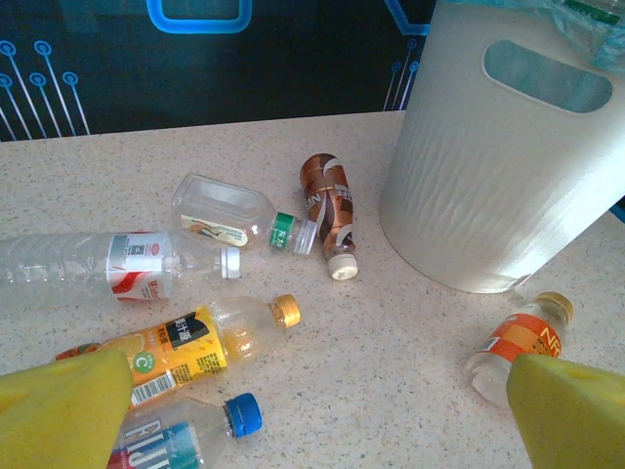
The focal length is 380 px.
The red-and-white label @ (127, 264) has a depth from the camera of 13.7 inches.
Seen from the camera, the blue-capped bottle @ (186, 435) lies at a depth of 10.5 inches.
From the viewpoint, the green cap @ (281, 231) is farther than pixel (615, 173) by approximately 5.3 inches.
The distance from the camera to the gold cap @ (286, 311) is 14.0 inches.
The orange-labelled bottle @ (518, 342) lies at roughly 13.8 inches from the camera.
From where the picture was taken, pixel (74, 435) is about 2.9 inches away.
